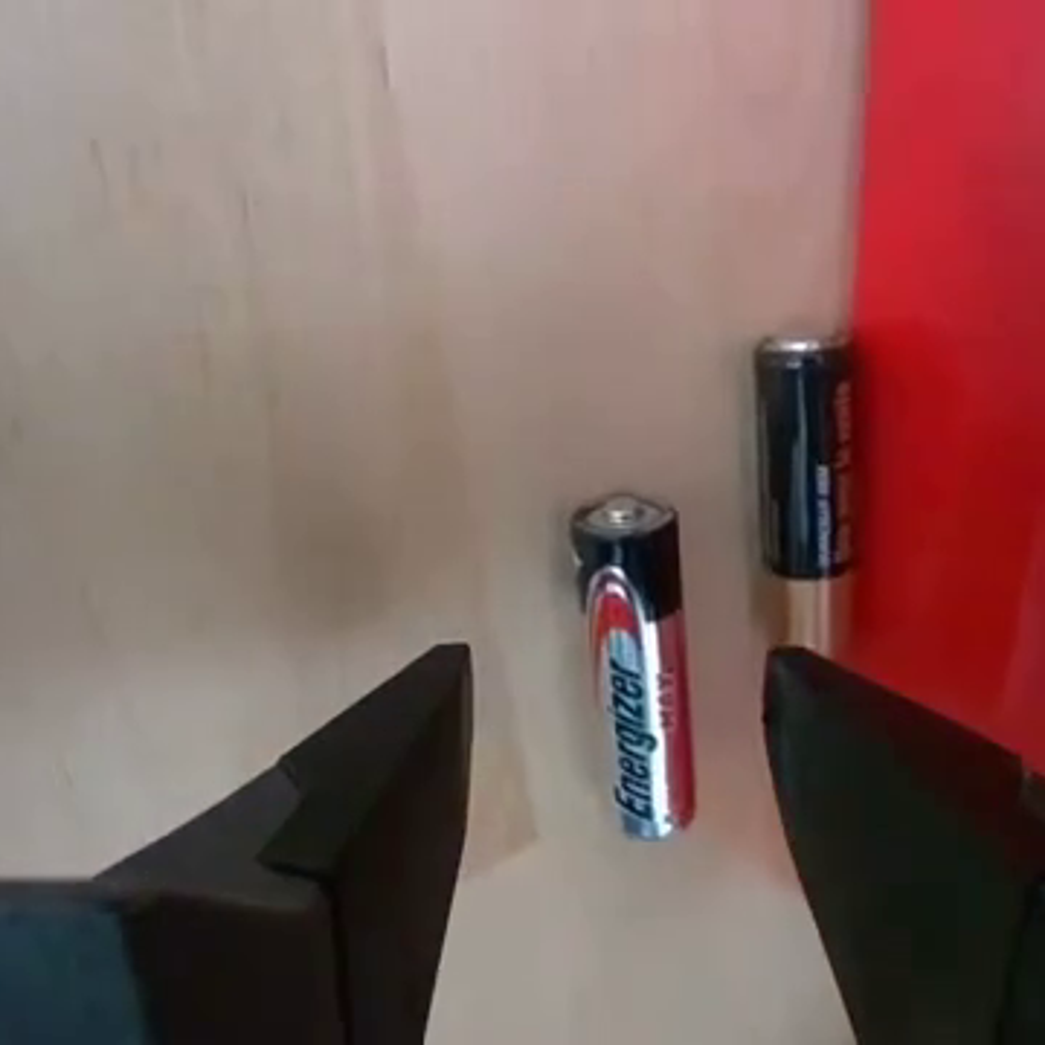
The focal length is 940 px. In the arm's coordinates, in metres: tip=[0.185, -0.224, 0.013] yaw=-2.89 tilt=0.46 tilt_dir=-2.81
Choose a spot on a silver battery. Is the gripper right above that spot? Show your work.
Silver battery: at (634, 706)
Spot straight below the gripper: (503, 589)
Error right in the picture: about 0.013 m
Error up in the picture: about -0.015 m
Picture right, in the arm's axes = (cos(yaw), sin(yaw)) = (cos(-2.89), sin(-2.89)) = (-0.969, -0.249)
Picture up, in the arm's axes = (-sin(yaw), cos(yaw)) = (0.249, -0.969)
Move = error right * picture right + error up * picture up = 0.013 * (-0.969, -0.249) + (-0.015) * (0.249, -0.969) = (-0.016, 0.011) m
Target = tip + move = (0.185, -0.224) + (-0.016, 0.011) = (0.169, -0.213) m
Length of the move = sqrt((-0.016)^2 + 0.011^2) = 0.019 m
Lined up (within 0.02 m)? 0.019 < 0.02, so yes
